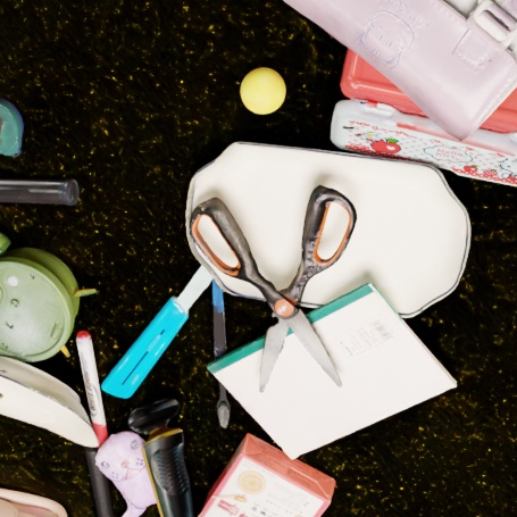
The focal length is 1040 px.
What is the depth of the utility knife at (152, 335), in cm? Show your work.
Opposite edges: (207, 269), (111, 395)
Physical span across the view: about 16.5 cm
Apparent span = sqrt((207 - 111)^2 + (395 - 269)^2) = 158 px
Distance from the camera = focal length * physical span / apparent span = 1040 * 16.5 / 158 = 108.6 cm
